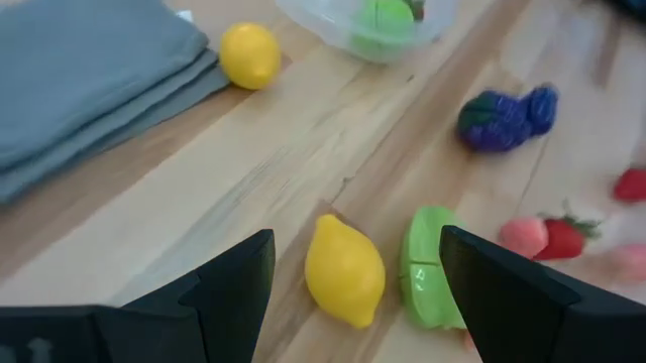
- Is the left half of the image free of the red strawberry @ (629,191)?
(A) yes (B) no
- (A) yes
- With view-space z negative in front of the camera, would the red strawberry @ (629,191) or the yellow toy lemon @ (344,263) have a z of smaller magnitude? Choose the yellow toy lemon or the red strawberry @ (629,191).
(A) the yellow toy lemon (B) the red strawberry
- (A) the yellow toy lemon
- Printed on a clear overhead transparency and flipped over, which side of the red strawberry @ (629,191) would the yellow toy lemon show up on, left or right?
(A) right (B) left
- (A) right
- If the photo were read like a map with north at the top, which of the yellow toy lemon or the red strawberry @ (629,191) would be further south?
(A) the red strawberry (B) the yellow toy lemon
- (B) the yellow toy lemon
